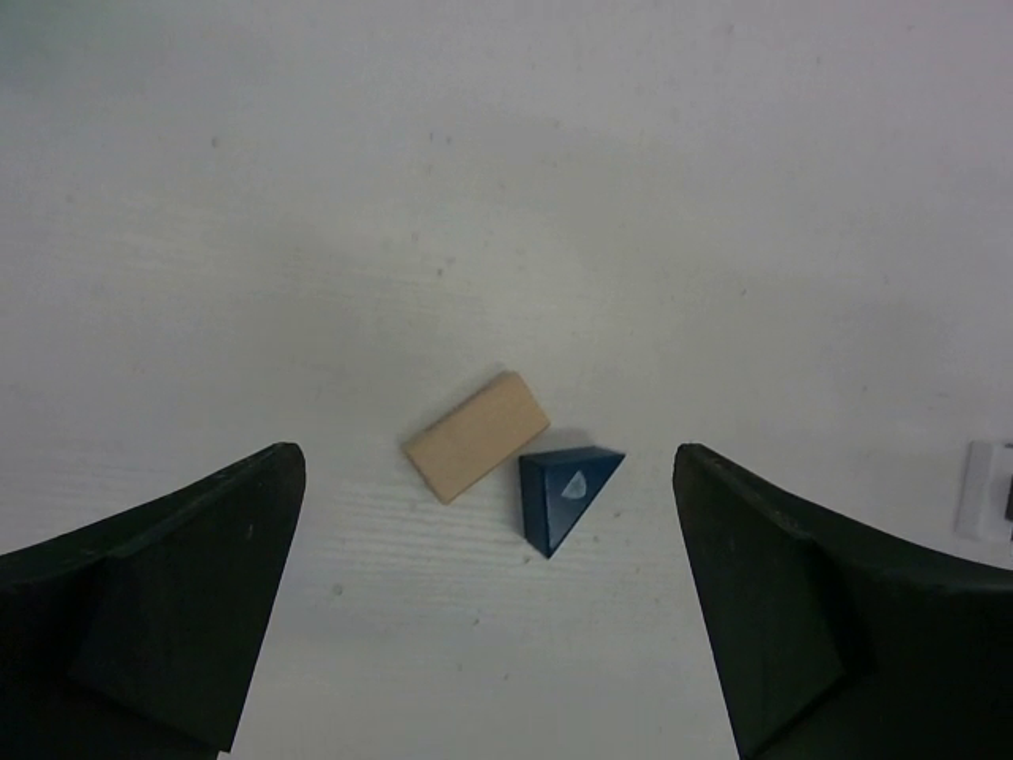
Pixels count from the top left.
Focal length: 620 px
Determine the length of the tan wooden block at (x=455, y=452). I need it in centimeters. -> My estimate is 5.8 centimeters.
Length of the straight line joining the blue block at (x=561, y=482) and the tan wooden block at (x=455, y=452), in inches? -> 1.8 inches or so.
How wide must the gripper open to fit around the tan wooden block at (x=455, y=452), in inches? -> Looks like 1.2 inches.
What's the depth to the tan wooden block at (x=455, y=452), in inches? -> I'd estimate 10.3 inches.
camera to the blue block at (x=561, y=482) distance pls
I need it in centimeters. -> Estimated at 26.3 centimeters.
